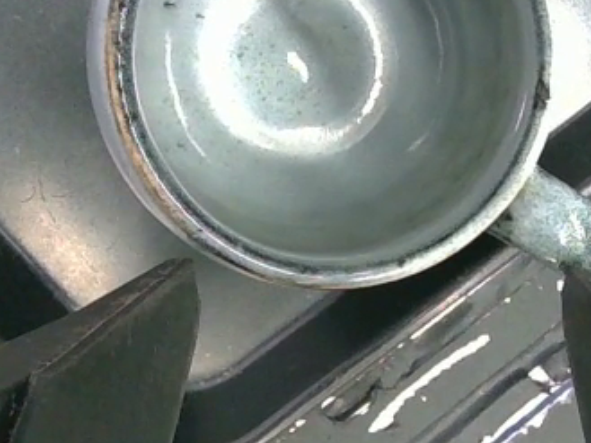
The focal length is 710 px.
Operator: If I'm looking through this camera, how far away is point 525,289?
Robot: Approximately 9 inches.
Operator: Can you tell how far point 149,381 is from the camera?
Robot: Approximately 5 inches.
Operator: Quick one: depth of point 266,51?
Robot: Approximately 8 inches.
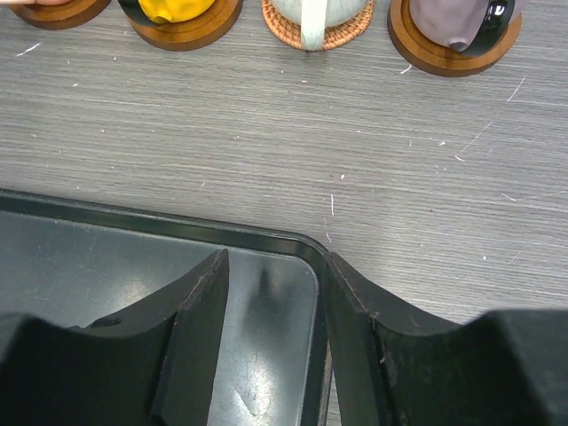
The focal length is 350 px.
Operator: If I'm looking through this camera, how far away is point 118,110?
Robot: Approximately 12 inches.
Operator: Can you tell how far point 439,294 is from the camera?
Robot: Approximately 10 inches.
Operator: Quick one: depth of point 201,398?
Robot: Approximately 4 inches.
